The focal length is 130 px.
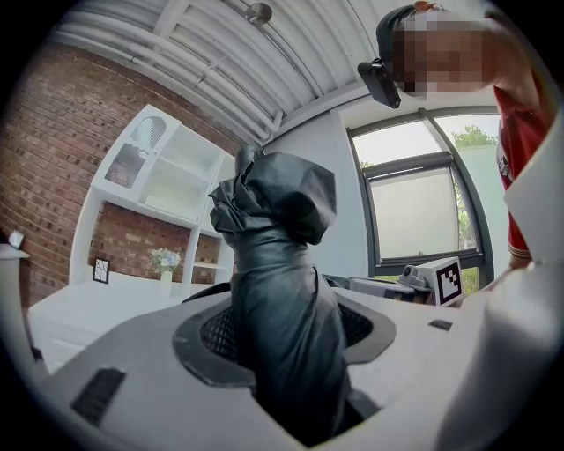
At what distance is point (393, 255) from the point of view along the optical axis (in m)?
0.883

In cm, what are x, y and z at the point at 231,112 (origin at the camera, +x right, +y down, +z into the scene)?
(-60.8, -129.4, 119.9)

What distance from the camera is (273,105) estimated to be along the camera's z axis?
144.3 centimetres

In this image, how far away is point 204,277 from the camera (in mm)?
1031

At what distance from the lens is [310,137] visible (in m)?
1.371

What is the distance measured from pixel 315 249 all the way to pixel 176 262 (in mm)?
957

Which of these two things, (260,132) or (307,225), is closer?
(307,225)

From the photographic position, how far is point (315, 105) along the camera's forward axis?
1286mm

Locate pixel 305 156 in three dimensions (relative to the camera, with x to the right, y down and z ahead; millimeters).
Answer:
(226, -736, 1328)

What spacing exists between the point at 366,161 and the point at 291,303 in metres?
1.596

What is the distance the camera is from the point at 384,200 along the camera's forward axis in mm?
1028

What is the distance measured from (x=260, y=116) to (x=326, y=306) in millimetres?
1739

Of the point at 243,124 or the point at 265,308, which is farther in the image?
the point at 243,124

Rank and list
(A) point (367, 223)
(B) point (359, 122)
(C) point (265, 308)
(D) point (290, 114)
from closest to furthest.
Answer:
(C) point (265, 308) → (A) point (367, 223) → (B) point (359, 122) → (D) point (290, 114)

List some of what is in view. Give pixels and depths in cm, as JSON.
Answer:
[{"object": "umbrella", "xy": [283, 290], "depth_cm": 7.7}]

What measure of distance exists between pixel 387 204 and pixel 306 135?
1203mm

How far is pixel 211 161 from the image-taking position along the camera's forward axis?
1.073 metres

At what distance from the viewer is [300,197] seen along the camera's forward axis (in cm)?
9.2
